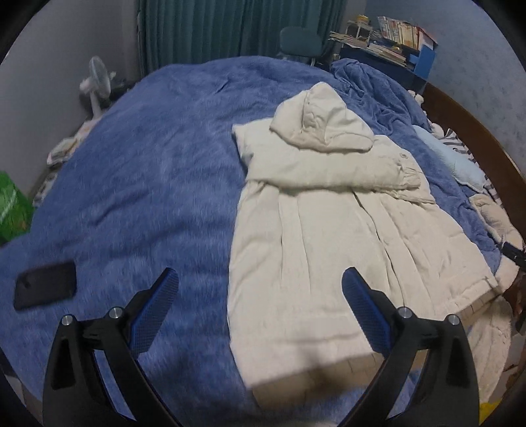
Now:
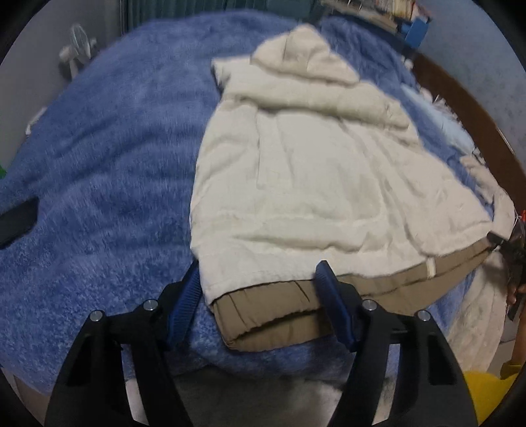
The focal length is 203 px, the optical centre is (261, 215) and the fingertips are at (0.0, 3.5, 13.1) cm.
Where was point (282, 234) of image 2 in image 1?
[300, 334]
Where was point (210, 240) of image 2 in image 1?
[245, 346]
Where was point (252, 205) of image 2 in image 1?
[277, 309]
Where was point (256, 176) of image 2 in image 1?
[280, 275]
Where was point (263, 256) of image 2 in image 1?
[285, 356]
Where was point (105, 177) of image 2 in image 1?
[144, 262]
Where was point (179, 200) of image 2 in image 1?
[217, 298]
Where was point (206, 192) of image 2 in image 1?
[239, 298]
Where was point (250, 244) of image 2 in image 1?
[275, 346]
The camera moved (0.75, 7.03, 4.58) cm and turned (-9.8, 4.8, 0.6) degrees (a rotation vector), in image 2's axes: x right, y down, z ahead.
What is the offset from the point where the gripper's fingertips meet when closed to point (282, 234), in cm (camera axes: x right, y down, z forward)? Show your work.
Match in image 1: (300, 334)
Lens distortion: too large to triangulate
Estimated depth ~ 15.1 cm
Right of the camera = (x - centre x) * depth / focal length = (282 - 261) * 15.1 / 203 = 1.6 cm
Down from the camera = (y - centre y) * depth / focal length = (234 - 215) * 15.1 / 203 = 1.4 cm
From the fingertips = (right, down, depth) - fingertips = (1.6, 1.4, 15.1) - (0.0, 3.5, 13.1) = (1.6, -2.1, 2.0) cm
Between the fingers? no
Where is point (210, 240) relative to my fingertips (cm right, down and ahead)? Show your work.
Match in image 1: (245, 346)
Lens distortion: too large to triangulate
Estimated depth ~ 13.7 cm
Right of the camera = (x - centre x) * depth / focal length = (210 - 261) * 13.7 / 203 = -3.4 cm
Down from the camera = (y - centre y) * depth / focal length = (240 - 215) * 13.7 / 203 = 1.7 cm
From the fingertips = (right, down, depth) - fingertips = (-3.4, 1.7, 13.7) - (0.0, 3.5, 13.1) = (-3.4, -1.8, 0.6) cm
Between the fingers? maybe
